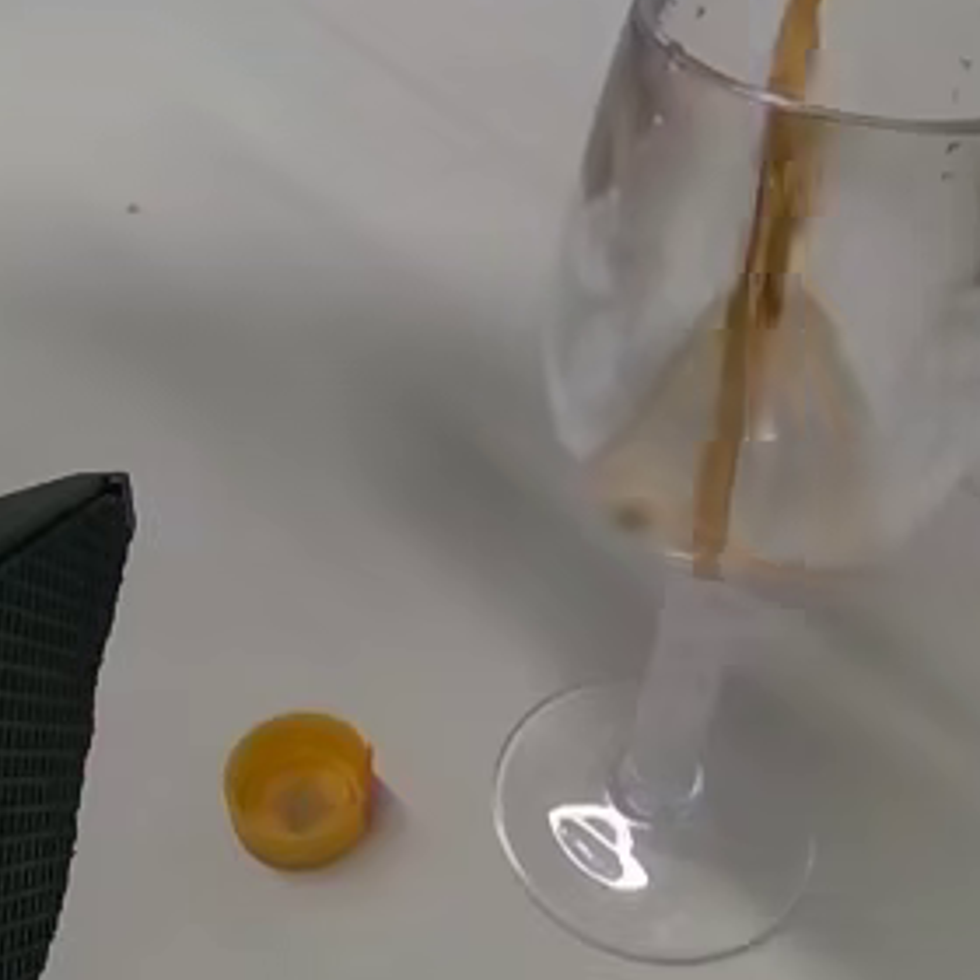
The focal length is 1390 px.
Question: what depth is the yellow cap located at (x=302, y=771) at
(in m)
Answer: Approx. 0.295 meters

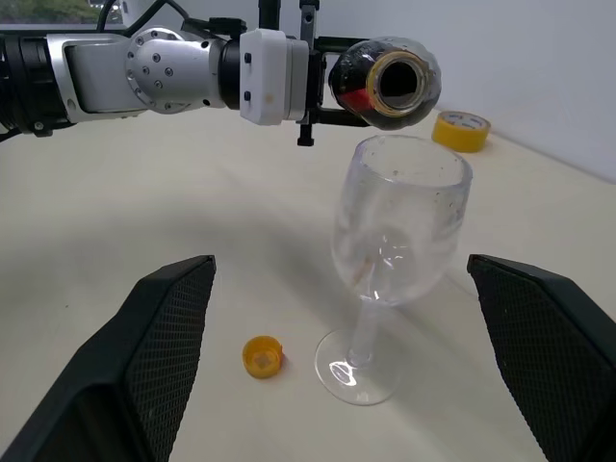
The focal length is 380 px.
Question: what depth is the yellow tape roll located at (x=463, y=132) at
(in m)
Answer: Approx. 0.592 meters

